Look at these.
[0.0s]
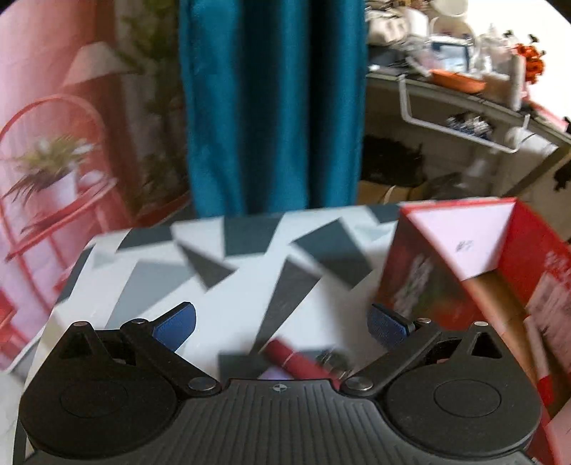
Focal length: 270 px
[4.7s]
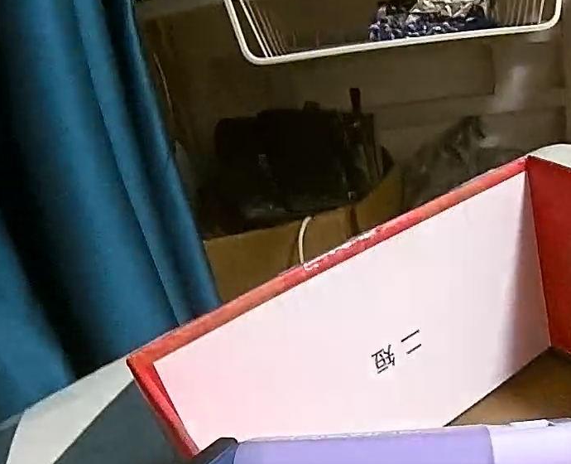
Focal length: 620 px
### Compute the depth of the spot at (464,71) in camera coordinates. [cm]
116.0 centimetres

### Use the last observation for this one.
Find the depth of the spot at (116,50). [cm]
58.6 centimetres

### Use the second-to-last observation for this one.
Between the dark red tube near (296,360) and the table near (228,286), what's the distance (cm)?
14.7 centimetres

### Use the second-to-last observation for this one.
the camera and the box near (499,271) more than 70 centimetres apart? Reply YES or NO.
NO

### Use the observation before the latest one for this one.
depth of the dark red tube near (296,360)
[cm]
23.4 centimetres

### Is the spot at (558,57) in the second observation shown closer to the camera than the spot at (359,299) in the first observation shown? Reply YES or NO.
NO

